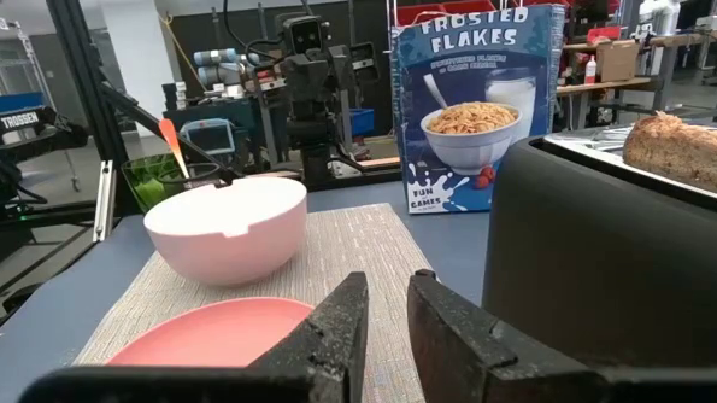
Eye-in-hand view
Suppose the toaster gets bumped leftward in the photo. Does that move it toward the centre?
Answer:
yes
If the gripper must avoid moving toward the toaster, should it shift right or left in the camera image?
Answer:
left
